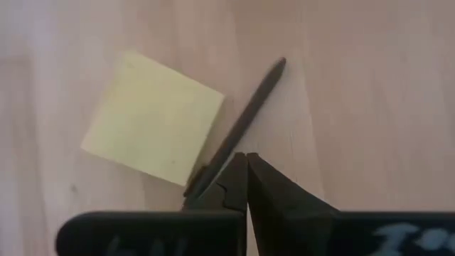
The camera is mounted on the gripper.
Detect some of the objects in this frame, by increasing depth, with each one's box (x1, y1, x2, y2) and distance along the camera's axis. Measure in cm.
yellow sticky note pad: [82, 52, 223, 186]; 16.4 cm
black pen: [184, 58, 287, 205]; 17.8 cm

